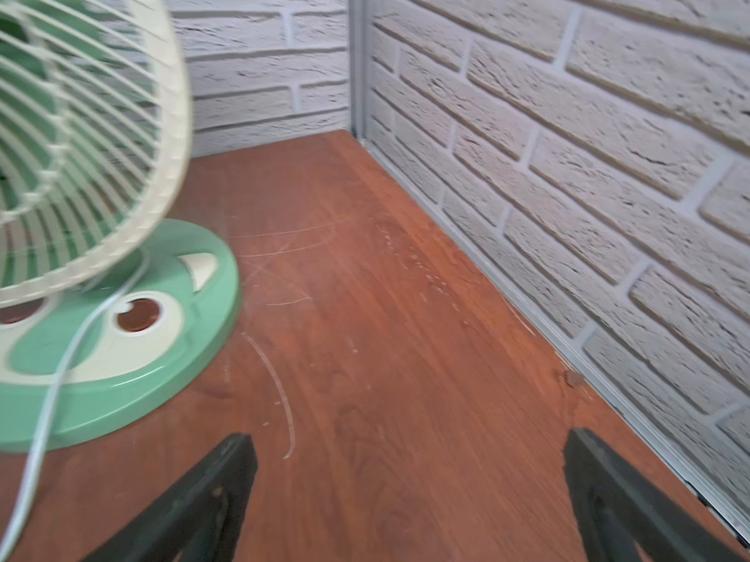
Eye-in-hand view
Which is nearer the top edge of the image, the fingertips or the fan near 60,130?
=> the fan near 60,130
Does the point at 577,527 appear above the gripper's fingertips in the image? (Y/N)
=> N
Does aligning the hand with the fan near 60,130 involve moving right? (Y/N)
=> N
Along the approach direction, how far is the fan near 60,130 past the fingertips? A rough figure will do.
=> ~15 centimetres
